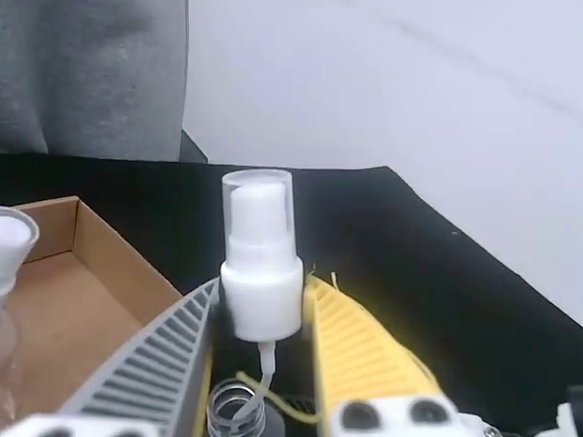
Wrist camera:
Measured in 3D, the distance from the surface at [469, 8] to the surface at [443, 90] is 0.157 m.
Comparing the surface at [581, 336] with the surface at [356, 401], the nearer to the camera is the surface at [356, 401].
The distance between the lens and the surface at [36, 17] is 0.352 m.
The surface at [469, 8] lies at roughly 0.835 m from the camera.
The segment joining the surface at [356, 401] and the surface at [581, 336] has a length of 0.566 m.
The surface at [443, 90] lies at roughly 0.888 m from the camera.
